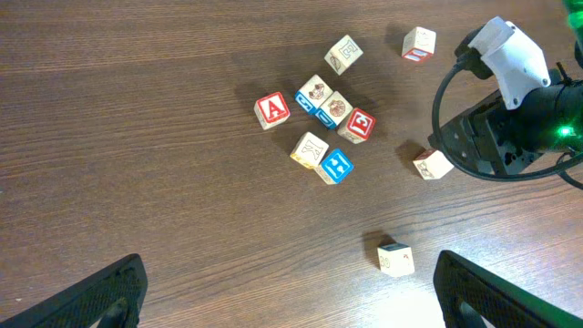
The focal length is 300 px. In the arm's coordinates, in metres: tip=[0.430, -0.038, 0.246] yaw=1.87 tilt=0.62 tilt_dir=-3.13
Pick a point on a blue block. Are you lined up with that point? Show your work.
Blue block: pixel (337, 165)
Going straight down, the gripper lands at: (247, 221)
Offset right in the image ≈ 0.101 m
Offset up in the image ≈ 0.066 m
Image right, in the arm's axes = (cos(yaw), sin(yaw)) = (cos(1.87), sin(1.87)) = (-0.295, 0.956)
Image up, in the arm's axes = (-sin(yaw), cos(yaw)) = (-0.956, -0.295)
Move = offset right × image right + offset up × image up = 0.101 × (-0.295, 0.956) + 0.066 × (-0.956, -0.295) = (-0.093, 0.077) m
New position = tip + move = (0.430, -0.038) + (-0.093, 0.077) = (0.337, 0.039) m
Distance to move = √((-0.093)² + 0.077²) = 0.121 m
Lined up (within 0.02 m)? 0.121 ≥ 0.02, so no
